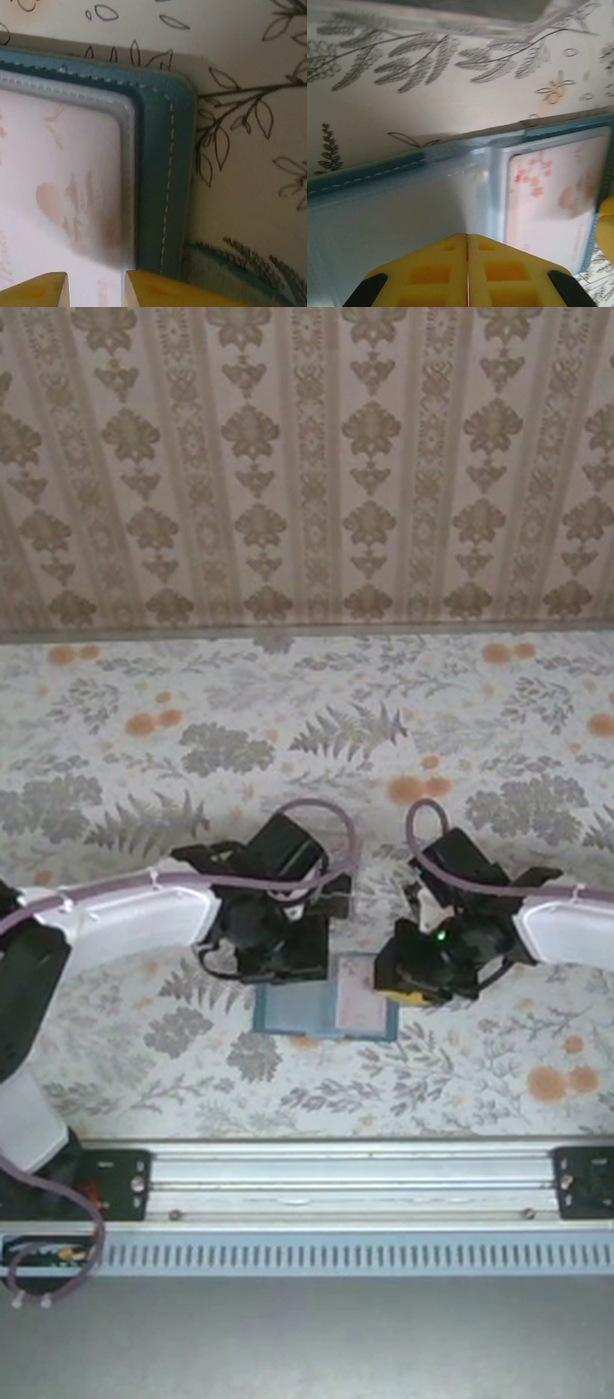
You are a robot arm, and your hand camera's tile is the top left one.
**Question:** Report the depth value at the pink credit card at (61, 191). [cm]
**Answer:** About 9.2cm from the camera.

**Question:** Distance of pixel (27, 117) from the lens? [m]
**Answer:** Close to 0.086m.

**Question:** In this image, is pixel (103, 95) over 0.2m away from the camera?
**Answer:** Nope

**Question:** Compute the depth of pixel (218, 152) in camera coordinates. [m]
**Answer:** Roughly 0.078m from the viewpoint.

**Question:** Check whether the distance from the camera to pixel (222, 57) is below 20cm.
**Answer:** Yep

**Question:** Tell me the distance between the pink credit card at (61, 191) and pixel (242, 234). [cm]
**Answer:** ~4.2cm

